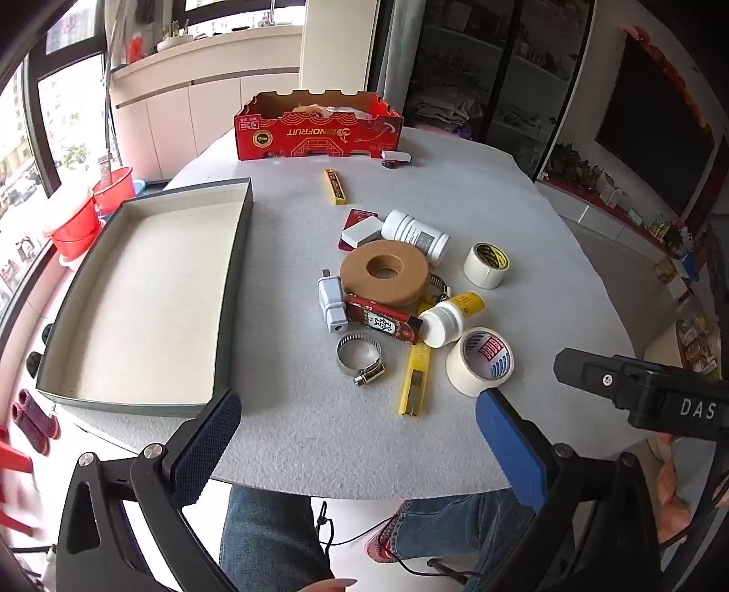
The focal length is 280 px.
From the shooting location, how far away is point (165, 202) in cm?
30.5

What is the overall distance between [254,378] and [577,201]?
85.33 inches

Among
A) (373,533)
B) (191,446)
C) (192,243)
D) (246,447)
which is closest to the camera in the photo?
(191,446)

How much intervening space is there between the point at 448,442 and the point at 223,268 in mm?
262

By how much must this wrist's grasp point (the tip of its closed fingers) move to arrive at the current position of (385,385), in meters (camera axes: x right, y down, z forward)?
(0.022, 0.023, 0.081)

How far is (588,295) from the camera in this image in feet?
0.99

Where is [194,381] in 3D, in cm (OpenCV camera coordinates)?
(-13.1, 5.7, 19.3)

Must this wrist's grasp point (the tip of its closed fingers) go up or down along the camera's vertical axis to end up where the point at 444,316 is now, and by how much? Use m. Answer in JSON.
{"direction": "up", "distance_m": 0.030}

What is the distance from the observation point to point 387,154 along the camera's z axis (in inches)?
16.79

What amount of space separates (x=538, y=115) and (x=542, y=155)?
10.34 inches

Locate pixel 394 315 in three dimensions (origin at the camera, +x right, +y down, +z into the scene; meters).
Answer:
(0.029, 0.003, 0.221)

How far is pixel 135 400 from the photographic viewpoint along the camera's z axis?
0.17m

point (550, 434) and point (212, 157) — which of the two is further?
point (212, 157)

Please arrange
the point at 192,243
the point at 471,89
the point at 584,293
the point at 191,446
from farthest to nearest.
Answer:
the point at 471,89
the point at 584,293
the point at 192,243
the point at 191,446

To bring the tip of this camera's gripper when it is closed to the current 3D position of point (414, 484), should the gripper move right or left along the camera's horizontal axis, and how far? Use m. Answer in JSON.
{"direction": "right", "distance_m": 0.040}

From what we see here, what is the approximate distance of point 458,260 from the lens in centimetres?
30.5

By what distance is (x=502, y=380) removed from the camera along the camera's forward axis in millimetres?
193

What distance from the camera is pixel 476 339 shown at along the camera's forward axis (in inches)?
8.74

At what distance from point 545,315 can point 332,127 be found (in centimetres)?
42.2

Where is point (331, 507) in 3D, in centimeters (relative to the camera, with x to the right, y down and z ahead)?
(-6.3, 48.1, 56.5)

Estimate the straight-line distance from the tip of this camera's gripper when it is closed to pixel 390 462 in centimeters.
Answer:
8.8

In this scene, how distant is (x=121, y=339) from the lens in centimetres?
19.9

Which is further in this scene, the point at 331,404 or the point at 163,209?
the point at 163,209

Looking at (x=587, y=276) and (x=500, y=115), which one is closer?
(x=587, y=276)

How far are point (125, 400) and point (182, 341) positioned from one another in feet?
0.26

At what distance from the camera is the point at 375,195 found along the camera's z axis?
369mm

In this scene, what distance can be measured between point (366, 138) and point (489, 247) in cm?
29.8
